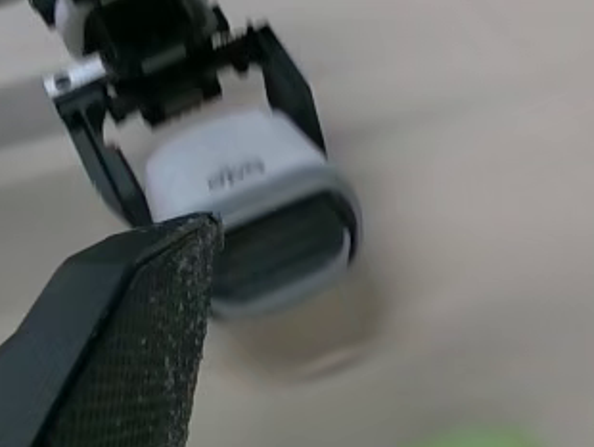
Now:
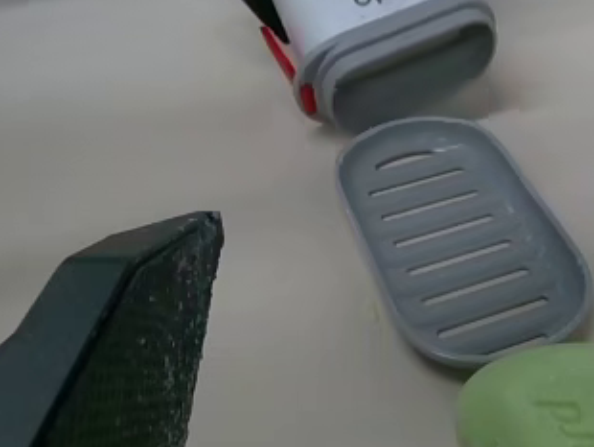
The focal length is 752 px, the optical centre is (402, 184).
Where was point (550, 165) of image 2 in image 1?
[472, 265]
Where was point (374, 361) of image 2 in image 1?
[324, 442]
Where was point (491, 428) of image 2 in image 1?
out of view
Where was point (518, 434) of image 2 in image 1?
out of view
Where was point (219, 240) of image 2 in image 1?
on the gripper
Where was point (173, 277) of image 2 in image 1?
on the gripper
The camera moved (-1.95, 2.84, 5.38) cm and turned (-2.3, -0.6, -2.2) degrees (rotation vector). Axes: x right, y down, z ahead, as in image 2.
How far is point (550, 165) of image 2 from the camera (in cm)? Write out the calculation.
Match in image 1: (472, 265)
Lens distortion: small
Without the rotation = (472, 265) rotated by (2.3, 0.6, 2.2) degrees = (477, 237)
Shift in x = 477 - 550 = -73 px
Pixels from centre = 477 - 402 = 75 px
Depth = (focal length * move right - pixels from centre * move ahead) / shift = (752 * (-1.95) - 75 * 5.38) / (-73) = (-1466.4 - 403.5) / (-73) = -1869.9 / (-73) = 25.6 cm
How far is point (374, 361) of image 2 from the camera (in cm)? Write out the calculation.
Match in image 1: (324, 442)
Lens distortion: small
Without the rotation = (324, 442) rotated by (2.3, 0.6, 2.2) degrees = (324, 405)
Shift in x = 324 - 374 = -50 px
Pixels from centre = 324 - 402 = -78 px
Depth = (focal length * move right - pixels from centre * move ahead) / shift = (752 * (-1.95) - (-78) * 5.38) / (-50) = (-1466.4 - (-419.64)) / (-50) = -1046.76 / (-50) = 20.9 cm
